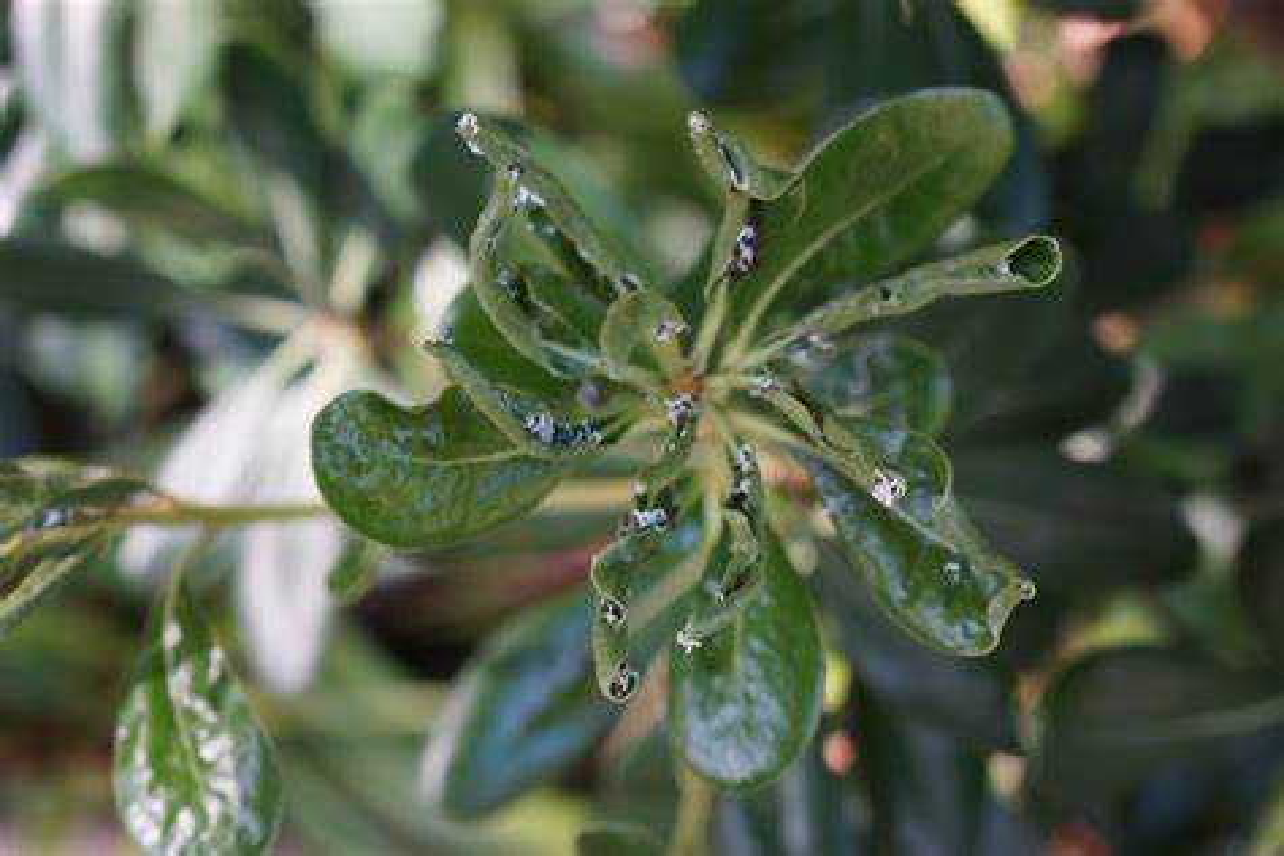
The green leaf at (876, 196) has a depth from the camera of 37cm.
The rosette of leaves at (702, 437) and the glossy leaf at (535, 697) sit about 10cm from each other.
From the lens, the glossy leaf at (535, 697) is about 46cm away.
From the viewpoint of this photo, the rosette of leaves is 37cm away.
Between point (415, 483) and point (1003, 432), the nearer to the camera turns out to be point (415, 483).
